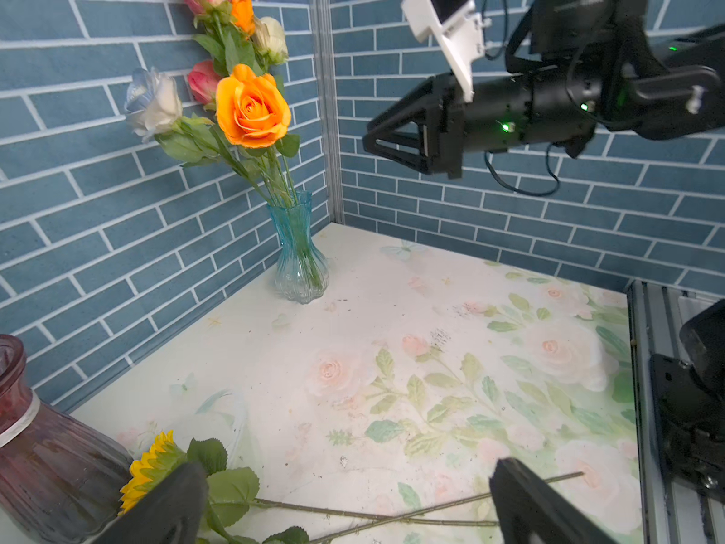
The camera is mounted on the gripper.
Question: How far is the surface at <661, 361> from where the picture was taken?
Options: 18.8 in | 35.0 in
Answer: 18.8 in

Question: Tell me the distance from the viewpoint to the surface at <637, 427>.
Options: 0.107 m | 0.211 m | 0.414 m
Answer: 0.414 m

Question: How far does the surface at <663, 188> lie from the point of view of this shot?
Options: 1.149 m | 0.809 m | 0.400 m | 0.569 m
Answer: 0.569 m

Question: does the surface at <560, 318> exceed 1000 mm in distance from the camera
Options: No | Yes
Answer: No

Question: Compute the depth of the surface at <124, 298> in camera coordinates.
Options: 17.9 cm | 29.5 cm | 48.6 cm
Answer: 48.6 cm

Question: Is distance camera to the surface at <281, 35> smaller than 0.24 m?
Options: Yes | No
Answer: No

